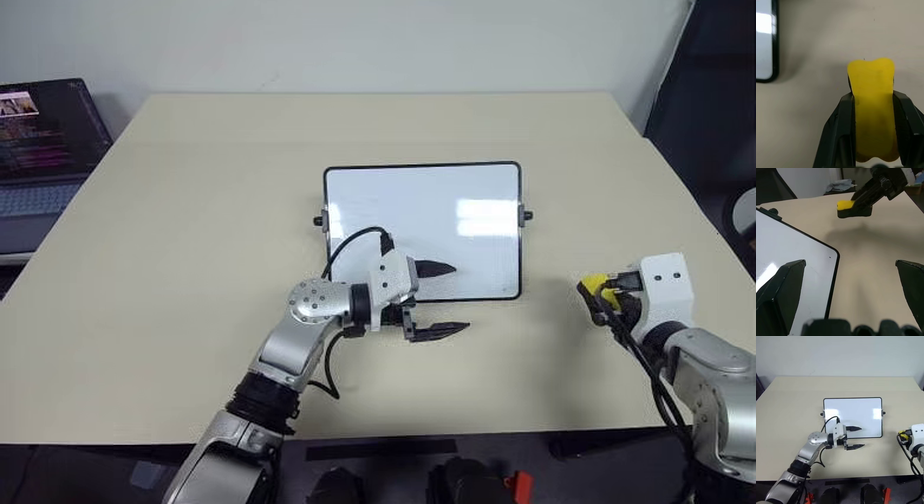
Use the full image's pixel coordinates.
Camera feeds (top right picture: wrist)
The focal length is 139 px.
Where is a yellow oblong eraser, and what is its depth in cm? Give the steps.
Position in the image: (871, 105)
Endpoints: (870, 61), (875, 157)
Apparent size = √((875 - 870)² + (157 - 61)²) = 96 px
Actual size ≈ 6.4 cm
Depth = focal length · actual size / apparent size = 139 · 6.4 / 96 = 9.3 cm
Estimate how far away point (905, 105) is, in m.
0.074
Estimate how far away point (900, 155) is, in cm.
7.6
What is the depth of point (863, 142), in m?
0.083
